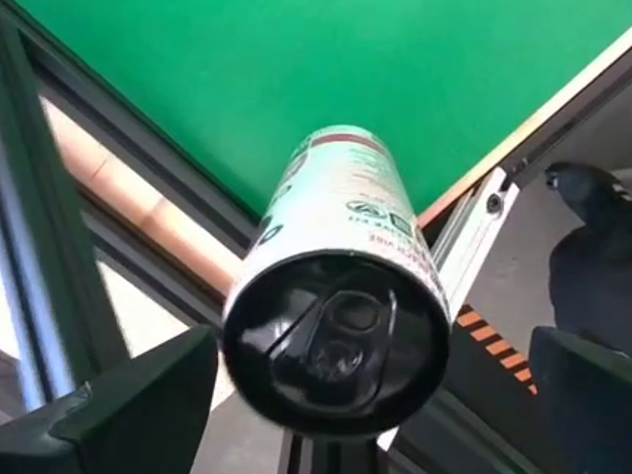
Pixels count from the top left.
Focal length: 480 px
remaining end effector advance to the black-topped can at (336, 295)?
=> 1.2 cm.
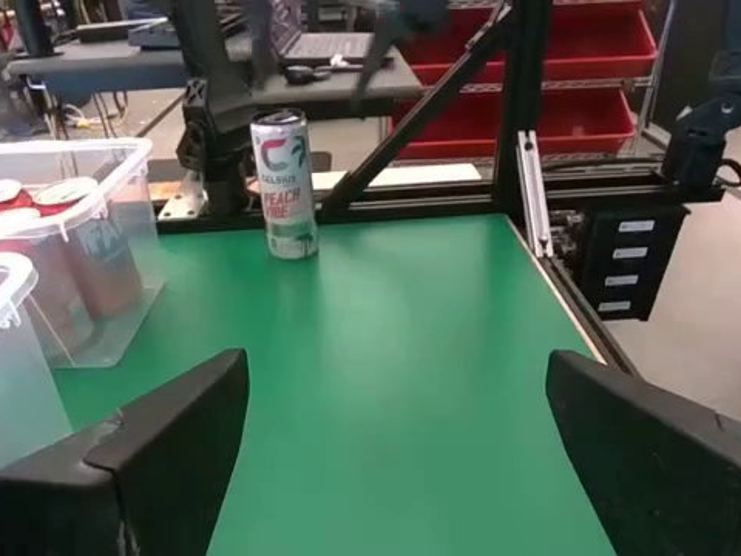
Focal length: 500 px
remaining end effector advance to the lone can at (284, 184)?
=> 43.5 cm.
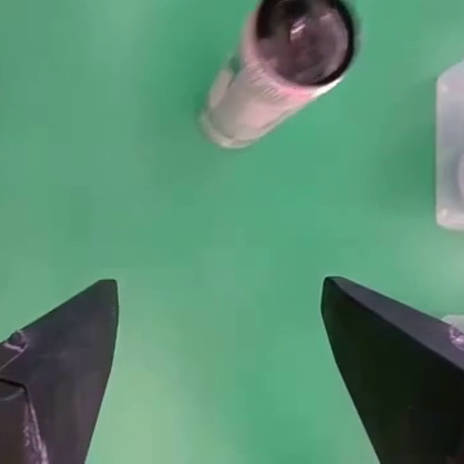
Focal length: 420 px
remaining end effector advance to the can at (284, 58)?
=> 13.3 cm.
